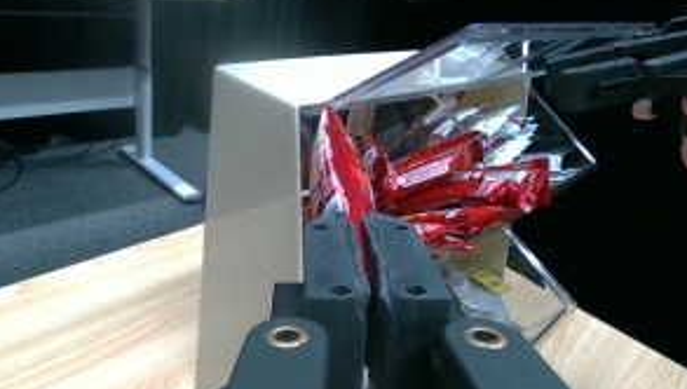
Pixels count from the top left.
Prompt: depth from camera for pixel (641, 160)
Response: 108.4 cm

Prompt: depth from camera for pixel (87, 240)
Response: 154.3 cm

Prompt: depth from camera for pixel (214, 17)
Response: 226.1 cm

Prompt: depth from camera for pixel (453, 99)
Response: 38.5 cm

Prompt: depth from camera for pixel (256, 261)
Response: 28.1 cm

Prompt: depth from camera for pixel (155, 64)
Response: 217.7 cm

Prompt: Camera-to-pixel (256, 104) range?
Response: 25.1 cm

